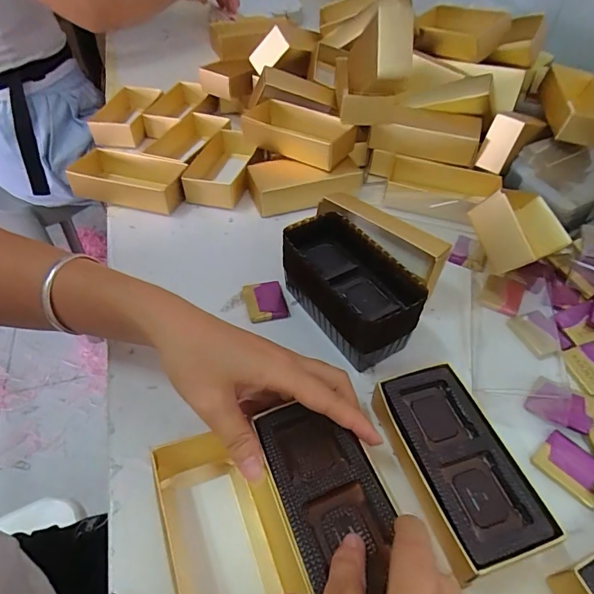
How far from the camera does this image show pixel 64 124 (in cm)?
86.4

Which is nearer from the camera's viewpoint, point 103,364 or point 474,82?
point 474,82

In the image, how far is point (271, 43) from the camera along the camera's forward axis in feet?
1.682

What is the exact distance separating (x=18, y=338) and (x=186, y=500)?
3.935 feet

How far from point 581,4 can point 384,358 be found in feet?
2.289

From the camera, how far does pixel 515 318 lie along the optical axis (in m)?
0.355

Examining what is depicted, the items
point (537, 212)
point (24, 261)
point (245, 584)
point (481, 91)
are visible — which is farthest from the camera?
point (481, 91)

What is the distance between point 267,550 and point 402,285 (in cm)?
19.4

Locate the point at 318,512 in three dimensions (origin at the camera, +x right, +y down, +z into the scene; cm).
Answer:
(1.1, 11.3, 22.3)

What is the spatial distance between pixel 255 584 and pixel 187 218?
0.335 m

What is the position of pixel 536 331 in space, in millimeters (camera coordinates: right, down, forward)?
(194, 28, 346)

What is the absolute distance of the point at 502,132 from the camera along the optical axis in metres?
0.429

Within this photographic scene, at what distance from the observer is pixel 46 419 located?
3.536 feet

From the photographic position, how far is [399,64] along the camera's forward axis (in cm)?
49.0

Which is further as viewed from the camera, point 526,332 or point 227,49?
point 227,49

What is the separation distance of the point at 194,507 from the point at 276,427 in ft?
0.214

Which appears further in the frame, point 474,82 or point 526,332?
point 474,82

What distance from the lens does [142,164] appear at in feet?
1.583

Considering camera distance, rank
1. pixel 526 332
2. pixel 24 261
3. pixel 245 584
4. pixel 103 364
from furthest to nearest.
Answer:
pixel 103 364, pixel 526 332, pixel 24 261, pixel 245 584

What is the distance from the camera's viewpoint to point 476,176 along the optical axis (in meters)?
0.465

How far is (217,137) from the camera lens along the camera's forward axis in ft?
1.734

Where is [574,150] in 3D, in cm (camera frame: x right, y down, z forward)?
(29.2, -15.5, 45.0)

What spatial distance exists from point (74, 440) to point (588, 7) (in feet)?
4.364
